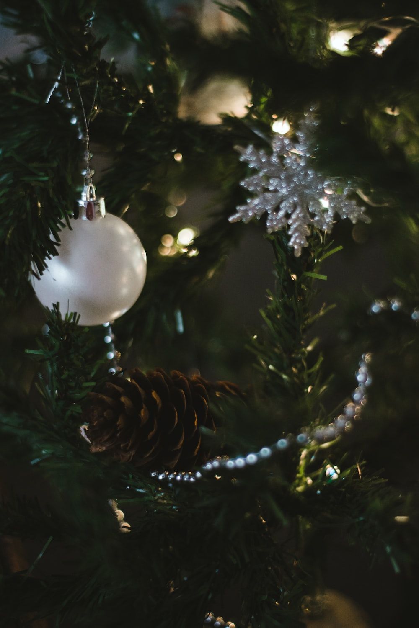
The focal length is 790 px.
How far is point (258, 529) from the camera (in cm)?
41.7
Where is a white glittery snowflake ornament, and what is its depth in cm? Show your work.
Location: (294, 189)
Edges: (247, 147), (368, 222)
Size in pixels = √((368 - 247)² + (222 - 147)²) = 142 px
Physical size ≈ 7.5 cm
Depth = focal length × physical size / size in pixels = 790 × 7.5 / 142 = 41.7 cm
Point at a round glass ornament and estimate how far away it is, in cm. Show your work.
Location: (94, 265)
Edges: (81, 324), (103, 199)
Size in pixels = √((103 - 81)² + (324 - 199)²) = 127 px
Physical size ≈ 7.0 cm
Depth = focal length × physical size / size in pixels = 790 × 7.0 / 127 = 43.5 cm
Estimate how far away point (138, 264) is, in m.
0.453
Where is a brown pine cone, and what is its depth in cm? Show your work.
Location: (154, 418)
Edges: (89, 424), (241, 396)
Size in pixels = √((241 - 89)² + (424 - 396)²) = 155 px
Physical size ≈ 8.3 cm
Depth = focal length × physical size / size in pixels = 790 × 8.3 / 155 = 42.3 cm
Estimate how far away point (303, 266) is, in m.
0.424
